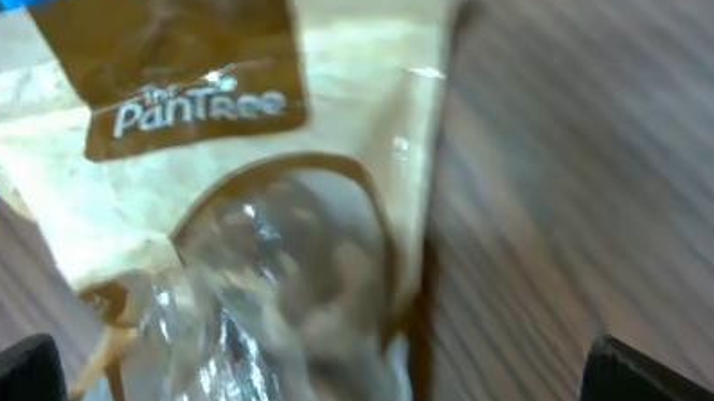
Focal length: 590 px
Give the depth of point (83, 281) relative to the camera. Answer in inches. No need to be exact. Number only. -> 7
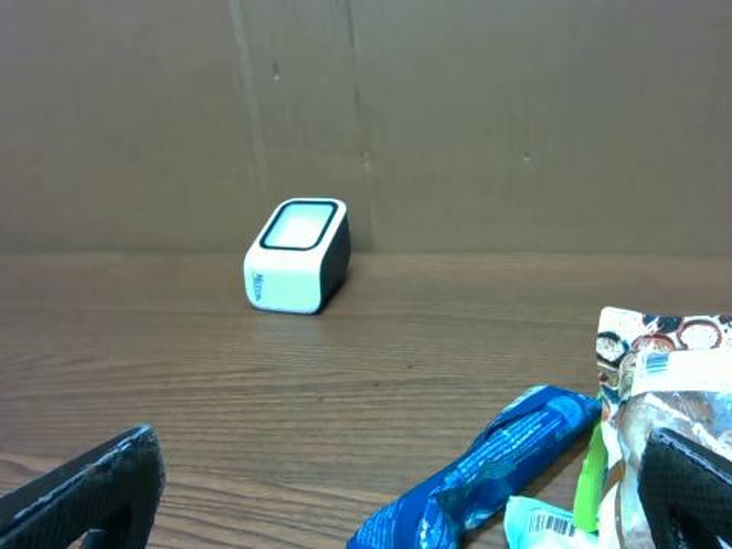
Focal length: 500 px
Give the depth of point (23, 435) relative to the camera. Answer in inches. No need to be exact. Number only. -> 16
